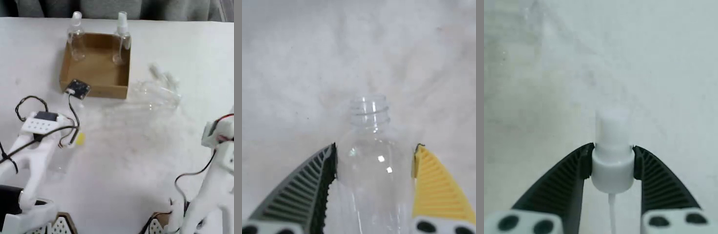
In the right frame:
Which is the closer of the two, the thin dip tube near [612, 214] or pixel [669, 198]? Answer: pixel [669, 198]
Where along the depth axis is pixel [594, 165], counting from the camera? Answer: 4.8 inches
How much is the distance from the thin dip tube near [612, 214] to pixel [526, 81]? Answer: 6.6 inches
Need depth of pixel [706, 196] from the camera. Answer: 9.2 inches
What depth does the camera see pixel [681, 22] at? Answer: 8.3 inches
